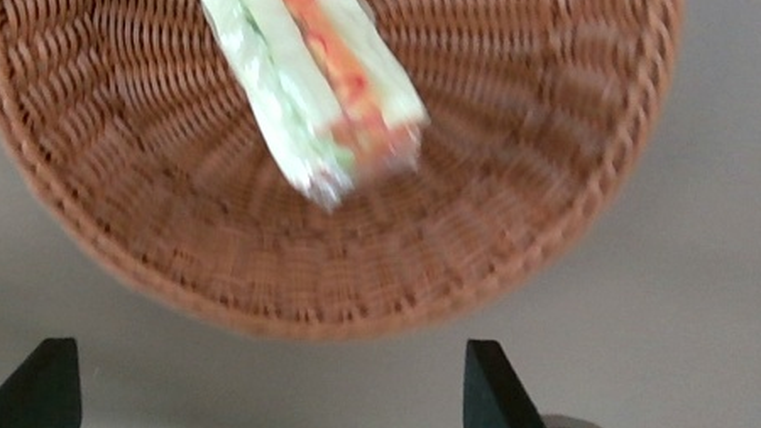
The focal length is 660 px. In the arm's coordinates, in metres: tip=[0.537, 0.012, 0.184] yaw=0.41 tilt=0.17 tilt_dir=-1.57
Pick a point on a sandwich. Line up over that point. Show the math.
Sandwich: at (303, 56)
Where the gripper would land: (323, 127)
Gap right in the image ~ 0.001 m
Gap up in the image ~ 0.058 m
Image right, in the arm's axes = (cos(yaw), sin(yaw)) = (cos(0.41), sin(0.41)) = (0.917, 0.399)
Image up, in the arm's axes = (-sin(yaw), cos(yaw)) = (-0.399, 0.917)
Move = gap right * image right + gap up * image up = 0.001 * (0.917, 0.399) + 0.058 * (-0.399, 0.917) = (-0.022, 0.054) m
Goal = tip + move = (0.537, 0.012) + (-0.022, 0.054) = (0.515, 0.066) m
Distance to move = sqrt((-0.022)**2 + 0.054**2) = 0.058 m
Lined up before the move (within 0.02 m)? 0.058 >= 0.02, so no
